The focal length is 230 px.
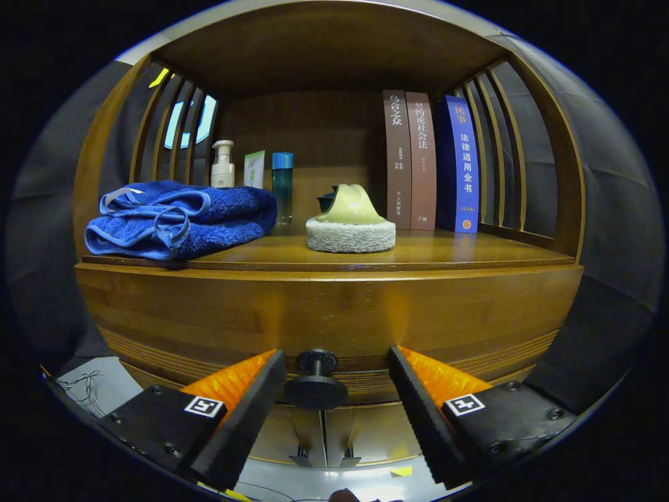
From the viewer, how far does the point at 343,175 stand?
44.5 cm

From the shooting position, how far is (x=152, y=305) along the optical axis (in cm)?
12.2

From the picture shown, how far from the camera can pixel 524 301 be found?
12.6cm

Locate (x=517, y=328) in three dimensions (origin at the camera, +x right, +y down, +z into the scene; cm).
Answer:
(15.0, 7.1, 13.1)

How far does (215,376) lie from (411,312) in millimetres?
119

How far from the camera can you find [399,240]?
0.704ft

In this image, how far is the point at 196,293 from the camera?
12.0 cm

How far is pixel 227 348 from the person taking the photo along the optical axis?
0.13m

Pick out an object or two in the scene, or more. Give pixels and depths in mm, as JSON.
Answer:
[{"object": "sponge", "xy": [350, 223], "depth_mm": 161}, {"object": "blue towel", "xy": [179, 219], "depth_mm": 142}, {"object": "drawer", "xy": [332, 313], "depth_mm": 123}]

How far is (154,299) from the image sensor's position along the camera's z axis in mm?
121

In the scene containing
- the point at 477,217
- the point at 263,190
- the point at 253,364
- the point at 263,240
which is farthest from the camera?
the point at 477,217

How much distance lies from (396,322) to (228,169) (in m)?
0.38

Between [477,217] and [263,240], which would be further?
[477,217]

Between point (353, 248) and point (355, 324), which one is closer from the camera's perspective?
point (355, 324)

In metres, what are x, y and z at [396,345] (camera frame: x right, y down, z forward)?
(0.039, 0.068, 0.129)

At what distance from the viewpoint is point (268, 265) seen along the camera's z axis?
13.2 cm

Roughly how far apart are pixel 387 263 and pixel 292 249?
0.07 metres

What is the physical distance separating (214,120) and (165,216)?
0.42 metres
